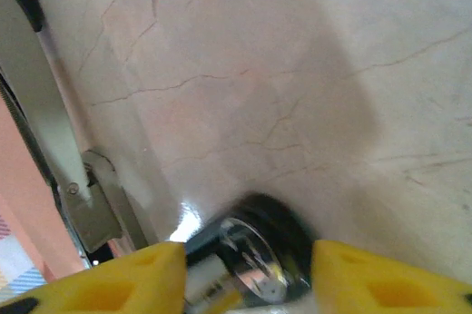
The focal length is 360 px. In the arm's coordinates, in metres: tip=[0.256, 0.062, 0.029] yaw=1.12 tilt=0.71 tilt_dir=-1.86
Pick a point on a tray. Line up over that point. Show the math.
Tray: at (1, 170)
Spot straight below the gripper: (289, 217)
Error right in the image ≈ -0.201 m
Error up in the image ≈ -0.067 m (as if seen from straight overhead; perspective puts the point's pixel above the landing spot)
Image right, in the arm's axes = (cos(yaw), sin(yaw)) = (cos(1.12), sin(1.12)) = (0.436, 0.900)
Image up, in the arm's axes = (-sin(yaw), cos(yaw)) = (-0.900, 0.436)
Move = error right * image right + error up * image up = -0.201 * (0.436, 0.900) + (-0.067) * (-0.900, 0.436) = (-0.027, -0.210) m
Goal = tip + move = (0.256, 0.062) + (-0.027, -0.210) = (0.229, -0.148) m
Distance to move = sqrt((-0.027)^2 + (-0.210)^2) = 0.212 m
Already lined up (within 0.02 m)? 0.212 >= 0.02, so no
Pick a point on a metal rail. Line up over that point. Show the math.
Metal rail: at (37, 115)
Spot straight below the gripper: (289, 217)
Error right in the image ≈ -0.136 m
Error up in the image ≈ -0.008 m (as if seen from straight overhead; perspective puts the point's pixel above the landing spot)
Image right, in the arm's axes = (cos(yaw), sin(yaw)) = (cos(1.12), sin(1.12)) = (0.436, 0.900)
Image up, in the arm's axes = (-sin(yaw), cos(yaw)) = (-0.900, 0.436)
Move = error right * image right + error up * image up = -0.136 * (0.436, 0.900) + (-0.008) * (-0.900, 0.436) = (-0.052, -0.126) m
Goal = tip + move = (0.256, 0.062) + (-0.052, -0.126) = (0.204, -0.064) m
Distance to move = sqrt((-0.052)^2 + (-0.126)^2) = 0.136 m
Already lined up (within 0.02 m)? 0.136 >= 0.02, so no
